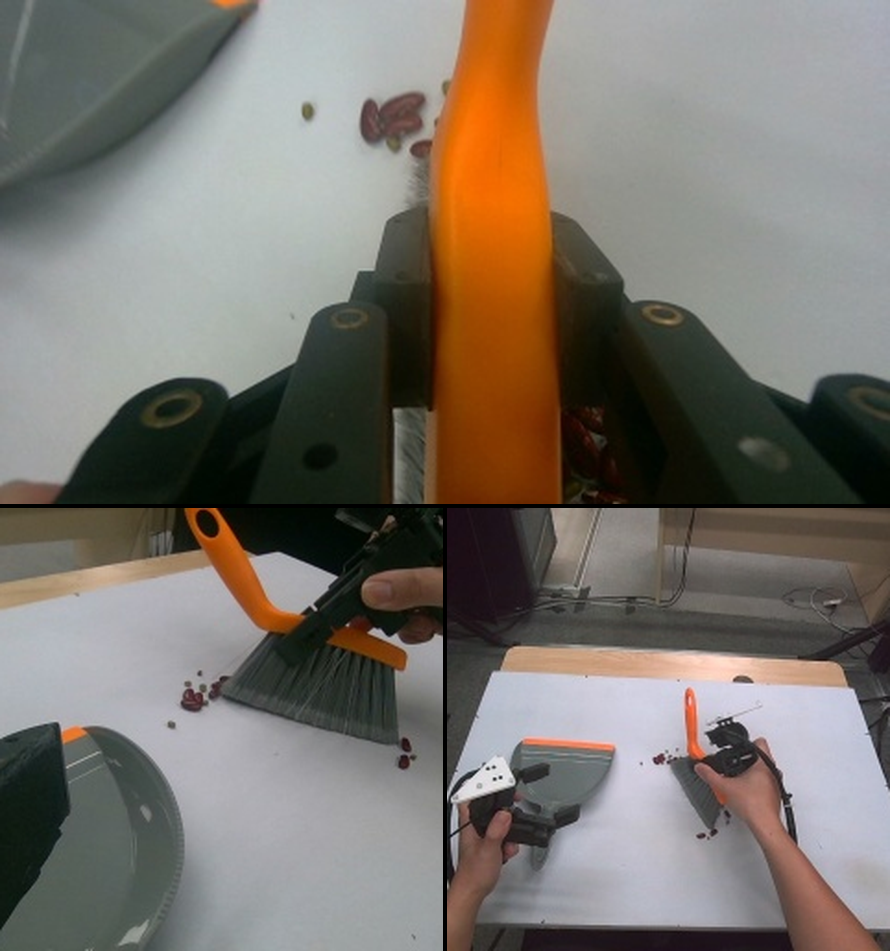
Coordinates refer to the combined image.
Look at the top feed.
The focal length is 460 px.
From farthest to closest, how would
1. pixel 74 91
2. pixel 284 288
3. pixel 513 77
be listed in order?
1. pixel 74 91
2. pixel 284 288
3. pixel 513 77

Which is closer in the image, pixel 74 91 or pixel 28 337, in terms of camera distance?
pixel 28 337

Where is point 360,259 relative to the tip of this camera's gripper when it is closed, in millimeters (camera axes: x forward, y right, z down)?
(45, -38, -4)

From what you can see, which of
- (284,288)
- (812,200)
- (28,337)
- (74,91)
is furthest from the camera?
(74,91)

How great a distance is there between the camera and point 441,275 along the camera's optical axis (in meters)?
0.073

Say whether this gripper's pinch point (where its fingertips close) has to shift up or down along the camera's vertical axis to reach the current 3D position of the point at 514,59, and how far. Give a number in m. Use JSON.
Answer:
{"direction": "up", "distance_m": 0.036}

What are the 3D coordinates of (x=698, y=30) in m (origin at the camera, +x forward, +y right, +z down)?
(0.145, 0.081, -0.071)

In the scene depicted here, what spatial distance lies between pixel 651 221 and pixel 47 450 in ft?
0.760

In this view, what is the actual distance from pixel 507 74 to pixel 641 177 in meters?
0.087

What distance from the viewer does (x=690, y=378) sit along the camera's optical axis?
57mm

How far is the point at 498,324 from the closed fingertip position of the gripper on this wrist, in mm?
41

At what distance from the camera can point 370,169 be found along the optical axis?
0.536ft

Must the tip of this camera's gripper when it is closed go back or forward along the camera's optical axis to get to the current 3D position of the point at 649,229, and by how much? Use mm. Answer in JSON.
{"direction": "forward", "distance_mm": 23}

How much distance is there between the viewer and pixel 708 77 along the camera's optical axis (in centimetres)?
14.1

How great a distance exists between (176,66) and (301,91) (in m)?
0.050

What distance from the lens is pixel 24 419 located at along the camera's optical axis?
0.178m

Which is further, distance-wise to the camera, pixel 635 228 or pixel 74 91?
pixel 74 91

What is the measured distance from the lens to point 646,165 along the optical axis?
140 millimetres

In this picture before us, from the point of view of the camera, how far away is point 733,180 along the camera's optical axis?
0.133 m

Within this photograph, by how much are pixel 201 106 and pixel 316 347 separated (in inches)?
6.59

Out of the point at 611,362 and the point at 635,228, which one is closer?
the point at 611,362

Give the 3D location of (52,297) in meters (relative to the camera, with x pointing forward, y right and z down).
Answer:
(0.188, -0.163, 0.019)

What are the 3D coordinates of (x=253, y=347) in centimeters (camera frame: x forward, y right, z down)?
(16.0, -6.7, 3.4)

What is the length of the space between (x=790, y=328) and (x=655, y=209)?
4.7 cm

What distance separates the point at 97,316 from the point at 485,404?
0.181 metres

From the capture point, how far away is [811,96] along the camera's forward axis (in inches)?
5.22

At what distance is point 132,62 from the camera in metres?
0.203
